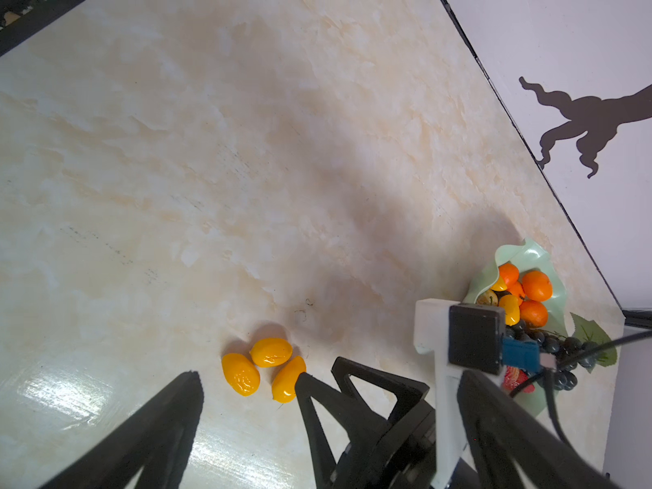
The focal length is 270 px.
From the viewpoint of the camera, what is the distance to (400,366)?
1.137 feet

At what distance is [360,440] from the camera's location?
16.0 cm

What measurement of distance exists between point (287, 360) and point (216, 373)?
61mm

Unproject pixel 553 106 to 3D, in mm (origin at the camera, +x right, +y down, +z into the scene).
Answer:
(411, -232, 480)

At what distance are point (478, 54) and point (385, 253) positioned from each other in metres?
0.400

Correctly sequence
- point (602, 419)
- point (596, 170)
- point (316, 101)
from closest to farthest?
point (316, 101), point (596, 170), point (602, 419)

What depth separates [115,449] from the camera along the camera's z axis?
0.213 ft

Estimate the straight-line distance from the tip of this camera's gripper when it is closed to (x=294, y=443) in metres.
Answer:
0.229

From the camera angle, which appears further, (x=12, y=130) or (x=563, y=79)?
(x=563, y=79)

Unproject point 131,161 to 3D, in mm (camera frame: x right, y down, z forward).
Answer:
(-155, -62, 216)

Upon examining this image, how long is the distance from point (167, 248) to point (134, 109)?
10.8 cm

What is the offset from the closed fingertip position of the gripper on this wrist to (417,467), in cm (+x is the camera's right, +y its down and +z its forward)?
(4.9, 6.6, 5.6)

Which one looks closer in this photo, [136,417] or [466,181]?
[136,417]

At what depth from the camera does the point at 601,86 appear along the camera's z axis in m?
0.427

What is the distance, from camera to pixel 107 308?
0.209m

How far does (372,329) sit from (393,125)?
0.795 feet

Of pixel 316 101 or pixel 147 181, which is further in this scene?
pixel 316 101

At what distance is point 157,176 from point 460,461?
0.937ft

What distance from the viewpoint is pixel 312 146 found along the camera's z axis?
0.964 feet

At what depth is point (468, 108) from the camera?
1.407ft

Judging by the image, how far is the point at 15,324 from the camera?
0.186m

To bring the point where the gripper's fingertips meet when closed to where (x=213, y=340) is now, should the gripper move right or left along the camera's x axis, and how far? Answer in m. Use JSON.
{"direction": "left", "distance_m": 0.098}

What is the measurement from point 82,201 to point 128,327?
94mm

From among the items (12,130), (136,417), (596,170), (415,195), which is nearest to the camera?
(136,417)

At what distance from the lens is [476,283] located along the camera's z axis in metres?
0.377

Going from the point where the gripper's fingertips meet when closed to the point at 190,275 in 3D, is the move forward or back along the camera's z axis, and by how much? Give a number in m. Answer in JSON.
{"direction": "forward", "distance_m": 0.139}

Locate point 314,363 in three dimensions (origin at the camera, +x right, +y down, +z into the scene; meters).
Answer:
(-0.012, 0.115, 0.290)
